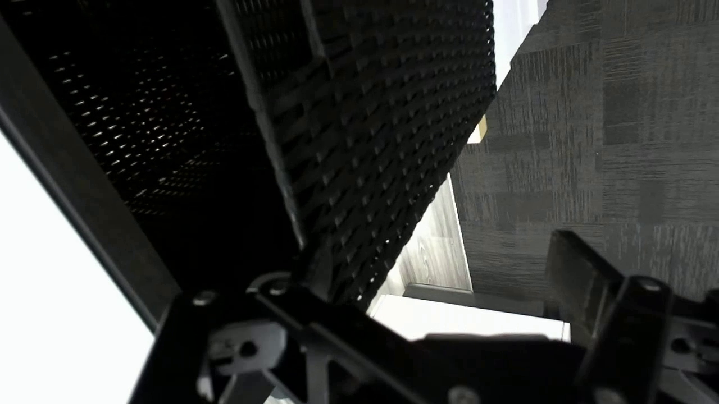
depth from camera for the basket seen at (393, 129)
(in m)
about 0.227 meters
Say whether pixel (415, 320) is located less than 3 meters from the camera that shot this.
yes
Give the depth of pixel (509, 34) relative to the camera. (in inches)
about 24.3 inches
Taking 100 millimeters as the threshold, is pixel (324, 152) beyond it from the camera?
yes
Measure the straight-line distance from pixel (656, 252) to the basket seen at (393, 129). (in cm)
about 145.5 centimeters
